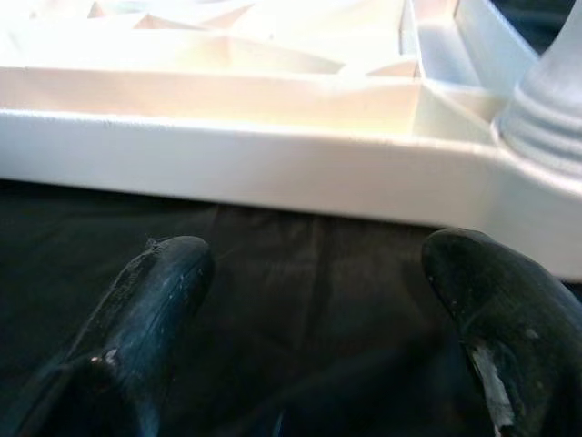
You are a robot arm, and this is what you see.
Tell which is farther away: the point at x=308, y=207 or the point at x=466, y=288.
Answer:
The point at x=308, y=207.
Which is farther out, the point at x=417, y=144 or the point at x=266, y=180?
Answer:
The point at x=266, y=180.
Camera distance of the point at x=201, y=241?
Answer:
3.6 inches.
